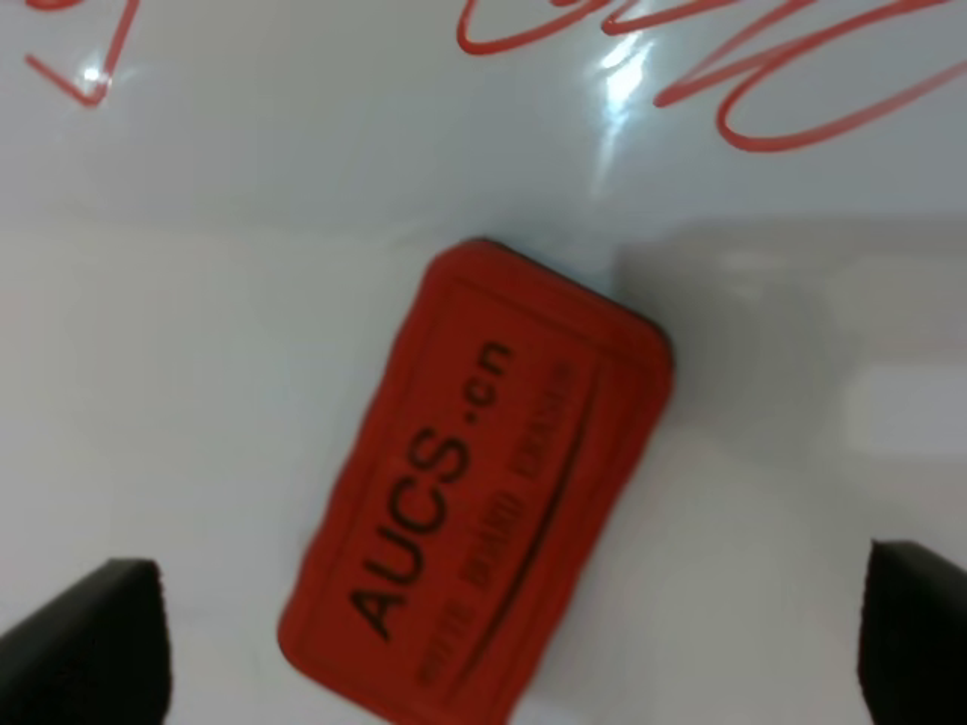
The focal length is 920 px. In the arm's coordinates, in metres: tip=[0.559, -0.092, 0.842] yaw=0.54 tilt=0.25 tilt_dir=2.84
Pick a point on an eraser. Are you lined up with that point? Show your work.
Eraser: at (522, 396)
Spot straight below the gripper: (550, 417)
Error right in the image ≈ -0.006 m
Error up in the image ≈ 0.005 m
Image right, in the arm's axes = (cos(yaw), sin(yaw)) = (cos(0.54), sin(0.54)) = (0.858, 0.514)
Image up, in the arm's axes = (-sin(yaw), cos(yaw)) = (-0.514, 0.858)
Move = error right × image right + error up × image up = -0.006 × (0.858, 0.514) + 0.005 × (-0.514, 0.858) = (-0.008, 0.001) m
New position = tip + move = (0.559, -0.092) + (-0.008, 0.001) = (0.551, -0.091) m
Distance to move = √((-0.008)² + 0.001²) = 0.008 m
Lined up (within 0.02 m)? 0.008 < 0.02, so yes
